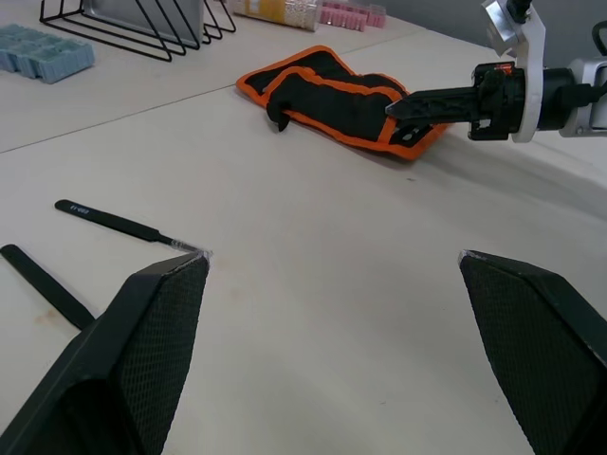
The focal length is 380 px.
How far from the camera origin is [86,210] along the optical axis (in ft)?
0.750

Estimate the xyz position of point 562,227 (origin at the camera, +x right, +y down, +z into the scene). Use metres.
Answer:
(0.199, 0.001, 0.280)

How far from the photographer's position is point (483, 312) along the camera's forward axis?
0.296 ft

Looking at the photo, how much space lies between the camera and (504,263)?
0.278 feet

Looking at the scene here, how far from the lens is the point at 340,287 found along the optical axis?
21.1 cm

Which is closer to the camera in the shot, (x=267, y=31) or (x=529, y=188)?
(x=529, y=188)

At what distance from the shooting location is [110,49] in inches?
16.54

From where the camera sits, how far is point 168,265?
0.275 feet

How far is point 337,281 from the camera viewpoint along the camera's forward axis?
0.214m

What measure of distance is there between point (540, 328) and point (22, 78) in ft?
1.453

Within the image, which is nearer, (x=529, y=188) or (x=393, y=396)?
(x=393, y=396)

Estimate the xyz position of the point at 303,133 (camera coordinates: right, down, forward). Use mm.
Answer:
(1, -85, 342)

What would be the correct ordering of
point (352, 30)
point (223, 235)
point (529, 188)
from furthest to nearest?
point (352, 30)
point (529, 188)
point (223, 235)

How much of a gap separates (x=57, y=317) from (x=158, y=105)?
0.224m

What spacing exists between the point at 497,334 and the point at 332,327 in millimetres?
115

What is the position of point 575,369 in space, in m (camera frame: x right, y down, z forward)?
(0.045, 0.024, 0.061)

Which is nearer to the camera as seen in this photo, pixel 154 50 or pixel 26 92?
pixel 26 92

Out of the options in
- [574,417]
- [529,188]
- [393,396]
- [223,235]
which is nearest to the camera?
[574,417]

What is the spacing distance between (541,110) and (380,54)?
315 millimetres

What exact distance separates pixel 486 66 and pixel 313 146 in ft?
0.491

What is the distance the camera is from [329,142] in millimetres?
336

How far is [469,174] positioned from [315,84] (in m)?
0.175

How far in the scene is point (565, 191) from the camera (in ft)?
1.047
